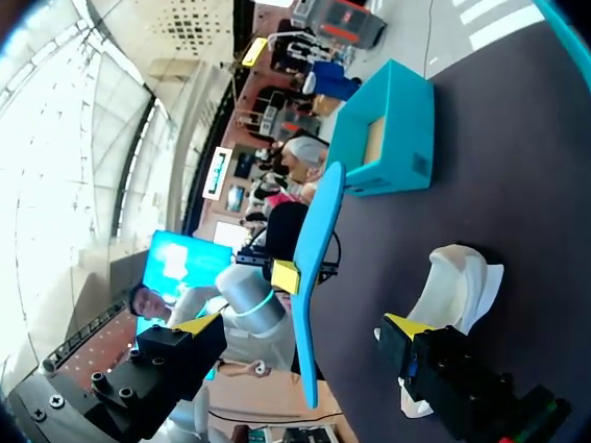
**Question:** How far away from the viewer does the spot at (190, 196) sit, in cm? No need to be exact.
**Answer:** roughly 649 cm

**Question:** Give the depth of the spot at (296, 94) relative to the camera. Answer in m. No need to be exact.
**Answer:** roughly 5.69 m

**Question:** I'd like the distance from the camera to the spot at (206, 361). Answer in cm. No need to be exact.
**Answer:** roughly 8 cm

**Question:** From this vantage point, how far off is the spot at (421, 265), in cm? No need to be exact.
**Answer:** roughly 39 cm

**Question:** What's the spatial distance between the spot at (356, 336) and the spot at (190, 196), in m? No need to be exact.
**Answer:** roughly 7.04 m

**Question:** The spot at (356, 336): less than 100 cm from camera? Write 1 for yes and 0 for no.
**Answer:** 1

